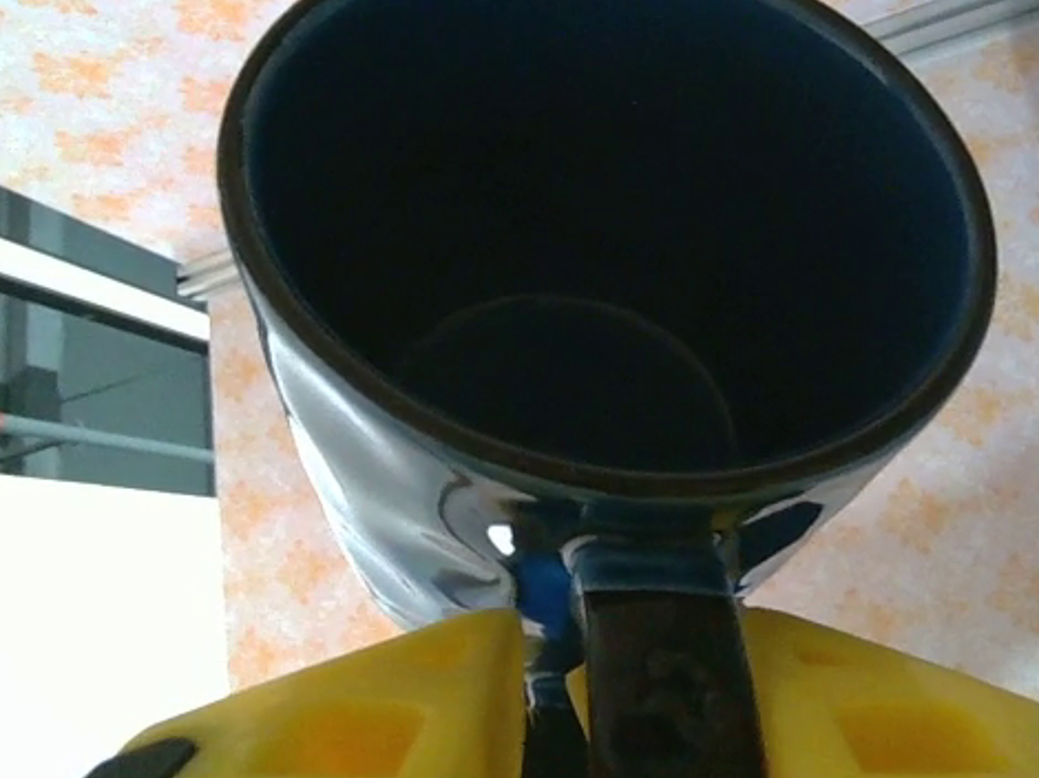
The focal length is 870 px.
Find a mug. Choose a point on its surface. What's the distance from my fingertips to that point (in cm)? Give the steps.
Where the fingertips would meet: at (631, 649), depth ≈ 9.3 cm
Mug: at (611, 244), depth ≈ 16.2 cm
Ahead = object depth - fingertip depth = 16.2 - 9.3 = 6.9 cm
Right of the fingertips ≈ -0.3 cm
Down from the fingertips ≈ -5.0 cm
Straight-line distance = √(ahead² + right² + down²) = √(6.9² + (-0.3)² + (-5.0)²) = 8.5 cm
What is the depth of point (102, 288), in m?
2.266
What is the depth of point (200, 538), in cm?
221.5
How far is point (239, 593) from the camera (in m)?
0.828
